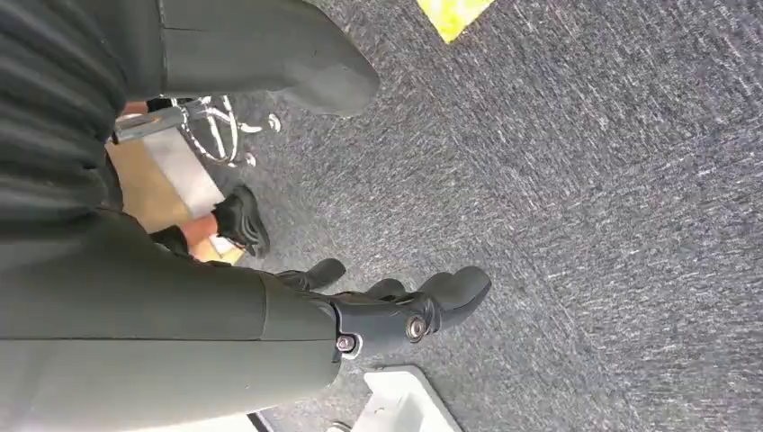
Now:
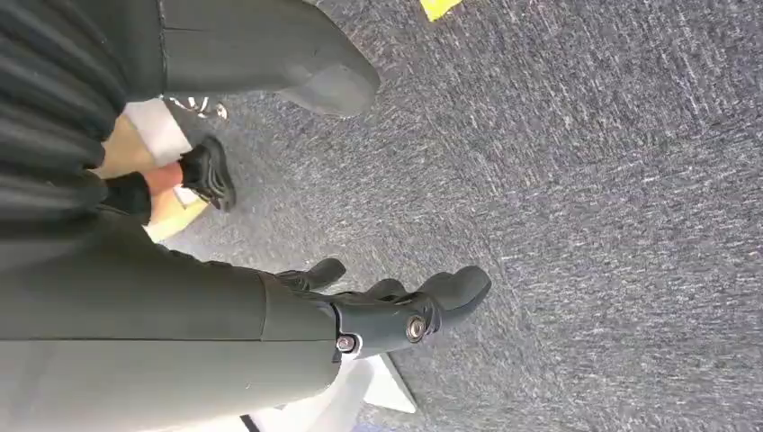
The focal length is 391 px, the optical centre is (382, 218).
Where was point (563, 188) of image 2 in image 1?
[607, 193]
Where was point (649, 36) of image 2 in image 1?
[680, 22]
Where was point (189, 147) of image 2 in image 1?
[222, 197]
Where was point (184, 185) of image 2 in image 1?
[219, 235]
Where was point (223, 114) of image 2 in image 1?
[252, 162]
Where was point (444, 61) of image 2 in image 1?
[465, 80]
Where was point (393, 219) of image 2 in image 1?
[428, 247]
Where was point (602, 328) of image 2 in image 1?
[674, 344]
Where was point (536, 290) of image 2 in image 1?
[591, 307]
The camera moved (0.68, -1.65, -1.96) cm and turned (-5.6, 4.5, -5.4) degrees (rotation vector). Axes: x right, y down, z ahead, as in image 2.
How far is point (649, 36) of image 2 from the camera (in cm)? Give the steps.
Same point in image 1: (680, 22)
Lens distortion: small
Corrected for the turn = (680, 22) rotated by (5.6, -4.5, 5.4) degrees = (666, 13)
Disparity in y = 13 − 36 = -23 px
Pixels from centre = 13 − 218 = -205 px
Depth = (focal length × move down − pixels from centre × move ahead) / disparity = (391 × (-1.65) − (-205) × (-1.96)) / (-23) = (-645.15 − 401.8) / (-23) = -1046.95 / (-23) = 45.5 cm
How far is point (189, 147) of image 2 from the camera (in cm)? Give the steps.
Same point in image 1: (222, 197)
Lens distortion: small
Corrected for the turn = (222, 197) rotated by (5.6, -4.5, 5.4) degrees = (187, 140)
Disparity in y = 140 − 147 = -7 px, too small to triangulate
Depth by eye ≈ 128.1 cm
